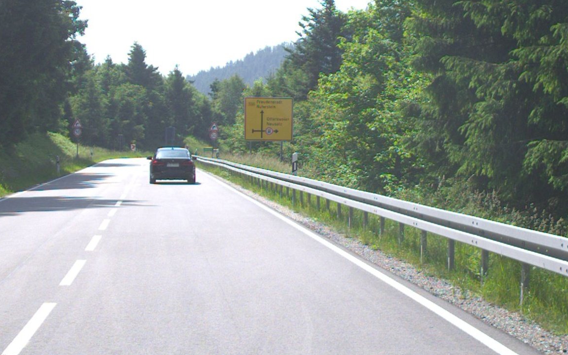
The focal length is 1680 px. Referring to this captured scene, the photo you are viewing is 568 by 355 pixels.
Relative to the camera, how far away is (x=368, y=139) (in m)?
69.3

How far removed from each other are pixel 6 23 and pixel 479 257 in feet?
188

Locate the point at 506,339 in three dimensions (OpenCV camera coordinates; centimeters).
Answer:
(179, 129, 1354)

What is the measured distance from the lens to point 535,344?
13.3 meters

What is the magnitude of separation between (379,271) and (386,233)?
6367 millimetres

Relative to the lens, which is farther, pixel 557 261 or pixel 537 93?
pixel 537 93

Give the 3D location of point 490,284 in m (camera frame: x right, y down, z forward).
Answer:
(2.22, 1.15, 18.16)

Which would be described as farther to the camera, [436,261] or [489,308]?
[436,261]

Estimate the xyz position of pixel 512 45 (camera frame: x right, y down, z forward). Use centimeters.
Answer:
(612, -352, 4529)

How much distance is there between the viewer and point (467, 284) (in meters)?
18.8

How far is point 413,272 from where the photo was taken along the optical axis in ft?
67.9

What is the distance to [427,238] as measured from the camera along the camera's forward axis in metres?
24.0

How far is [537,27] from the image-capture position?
39177mm

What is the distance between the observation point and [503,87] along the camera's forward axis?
3925cm

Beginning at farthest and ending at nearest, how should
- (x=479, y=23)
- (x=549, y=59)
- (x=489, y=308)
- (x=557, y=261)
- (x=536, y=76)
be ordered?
(x=479, y=23), (x=536, y=76), (x=549, y=59), (x=489, y=308), (x=557, y=261)

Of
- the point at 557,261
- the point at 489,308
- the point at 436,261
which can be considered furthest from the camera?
the point at 436,261

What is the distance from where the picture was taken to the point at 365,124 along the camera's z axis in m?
64.9

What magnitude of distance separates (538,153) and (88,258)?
1729cm

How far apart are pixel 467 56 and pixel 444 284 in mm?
25883

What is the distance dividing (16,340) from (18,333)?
49cm

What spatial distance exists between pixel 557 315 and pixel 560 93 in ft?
80.0

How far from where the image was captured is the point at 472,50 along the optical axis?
146ft
